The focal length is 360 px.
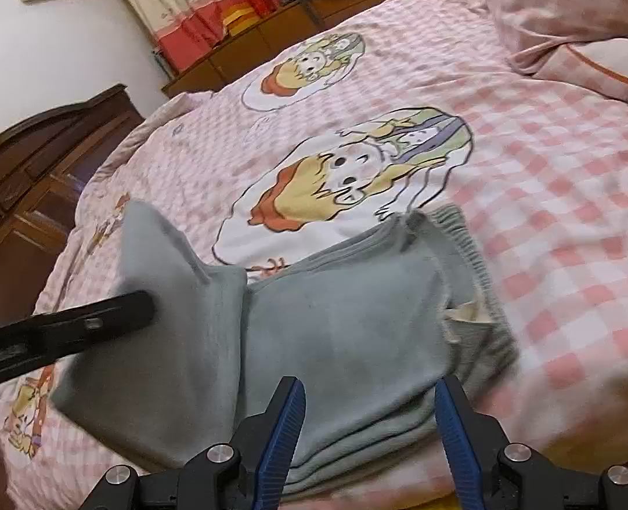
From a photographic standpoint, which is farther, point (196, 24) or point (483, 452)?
point (196, 24)

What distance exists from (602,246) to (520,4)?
36.9 cm

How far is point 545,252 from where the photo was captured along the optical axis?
0.179 metres

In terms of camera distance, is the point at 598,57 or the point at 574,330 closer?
the point at 574,330

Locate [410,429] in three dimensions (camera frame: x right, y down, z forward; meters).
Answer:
(0.044, 0.083, 0.150)

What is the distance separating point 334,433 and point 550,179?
231 millimetres

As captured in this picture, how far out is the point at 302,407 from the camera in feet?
0.365

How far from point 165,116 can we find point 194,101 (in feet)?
0.402

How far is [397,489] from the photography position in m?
0.151

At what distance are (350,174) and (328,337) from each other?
0.732 ft

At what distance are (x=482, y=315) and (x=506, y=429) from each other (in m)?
0.056

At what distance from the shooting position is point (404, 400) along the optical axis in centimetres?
15.6

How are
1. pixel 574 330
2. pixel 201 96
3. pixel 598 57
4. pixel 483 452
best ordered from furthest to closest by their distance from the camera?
pixel 201 96, pixel 598 57, pixel 574 330, pixel 483 452

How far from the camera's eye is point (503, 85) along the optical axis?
34.4 cm

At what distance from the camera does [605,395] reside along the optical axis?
10.9 cm

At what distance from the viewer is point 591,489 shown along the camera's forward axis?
4.9 cm

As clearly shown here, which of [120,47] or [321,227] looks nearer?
[321,227]

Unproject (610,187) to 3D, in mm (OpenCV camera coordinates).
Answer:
(205, -55, 186)

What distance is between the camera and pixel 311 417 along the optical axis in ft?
0.637

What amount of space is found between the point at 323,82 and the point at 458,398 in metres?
0.802

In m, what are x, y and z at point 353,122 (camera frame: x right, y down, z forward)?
(0.052, -0.193, 0.494)

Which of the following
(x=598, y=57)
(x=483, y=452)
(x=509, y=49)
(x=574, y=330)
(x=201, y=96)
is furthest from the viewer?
(x=201, y=96)

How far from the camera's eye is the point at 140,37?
2.140 metres
